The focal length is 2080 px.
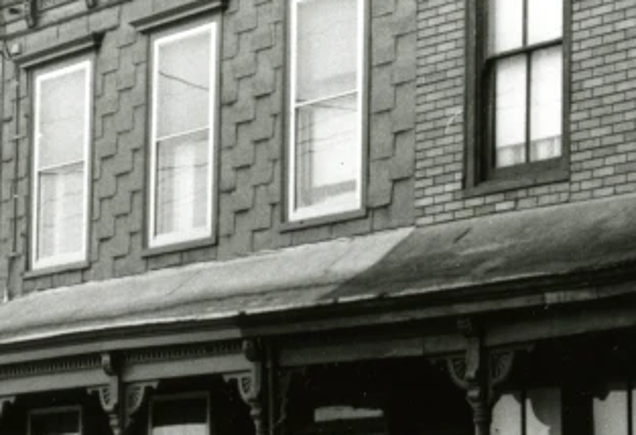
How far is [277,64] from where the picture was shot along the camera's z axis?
19908 mm

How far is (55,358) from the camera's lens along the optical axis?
19.5m

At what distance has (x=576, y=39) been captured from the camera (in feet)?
55.8

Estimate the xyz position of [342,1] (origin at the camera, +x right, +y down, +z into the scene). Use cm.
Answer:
(22, -201, 1942)

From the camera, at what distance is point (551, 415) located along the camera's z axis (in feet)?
55.7

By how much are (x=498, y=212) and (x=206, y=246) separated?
3.90 meters

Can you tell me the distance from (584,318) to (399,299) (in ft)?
5.16

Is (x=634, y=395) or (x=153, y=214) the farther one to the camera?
(x=153, y=214)

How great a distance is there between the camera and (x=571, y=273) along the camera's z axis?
47.6 ft

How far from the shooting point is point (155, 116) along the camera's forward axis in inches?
841

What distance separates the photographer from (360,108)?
1895cm

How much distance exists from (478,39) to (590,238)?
9.05 ft

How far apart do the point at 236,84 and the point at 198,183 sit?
112 cm

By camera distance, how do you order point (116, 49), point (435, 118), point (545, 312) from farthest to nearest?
point (116, 49) → point (435, 118) → point (545, 312)

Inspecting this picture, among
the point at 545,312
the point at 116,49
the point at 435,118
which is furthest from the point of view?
the point at 116,49

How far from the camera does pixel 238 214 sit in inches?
790

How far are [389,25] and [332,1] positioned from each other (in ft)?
3.05

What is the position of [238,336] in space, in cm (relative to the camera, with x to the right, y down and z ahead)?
(-66, 100, 1740)

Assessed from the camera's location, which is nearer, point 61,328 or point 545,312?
point 545,312

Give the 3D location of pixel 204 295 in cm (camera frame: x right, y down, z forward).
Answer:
(-106, 73, 1935)

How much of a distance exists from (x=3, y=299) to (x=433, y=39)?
6872mm

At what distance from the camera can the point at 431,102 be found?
717 inches

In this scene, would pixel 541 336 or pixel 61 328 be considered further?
pixel 61 328
